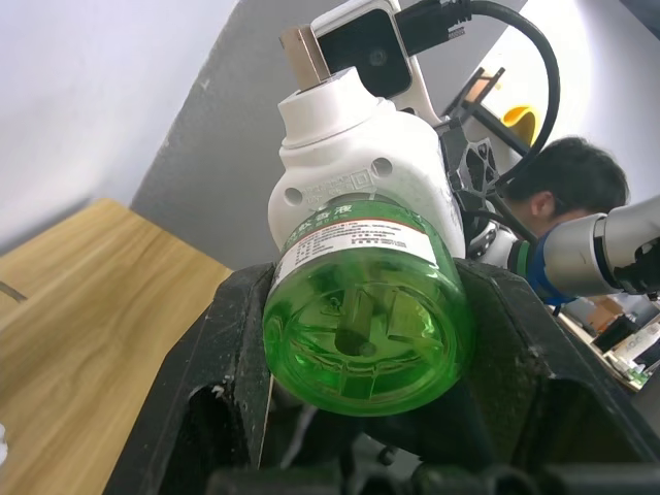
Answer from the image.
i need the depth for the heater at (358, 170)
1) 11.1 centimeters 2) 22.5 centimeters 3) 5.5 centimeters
1) 11.1 centimeters
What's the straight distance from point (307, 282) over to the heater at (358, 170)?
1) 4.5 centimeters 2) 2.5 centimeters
1) 4.5 centimeters
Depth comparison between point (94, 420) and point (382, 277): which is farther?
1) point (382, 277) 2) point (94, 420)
2) point (94, 420)
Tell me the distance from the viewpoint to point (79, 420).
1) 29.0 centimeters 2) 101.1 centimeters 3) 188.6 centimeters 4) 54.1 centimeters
1) 29.0 centimeters
